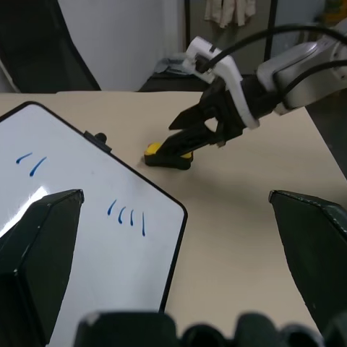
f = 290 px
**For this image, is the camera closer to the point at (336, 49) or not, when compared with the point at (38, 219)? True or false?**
False.

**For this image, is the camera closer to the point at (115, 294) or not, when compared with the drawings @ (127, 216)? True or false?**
True.

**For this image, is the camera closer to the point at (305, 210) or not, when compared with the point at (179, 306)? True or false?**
True.

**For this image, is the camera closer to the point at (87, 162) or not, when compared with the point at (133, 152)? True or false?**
True.

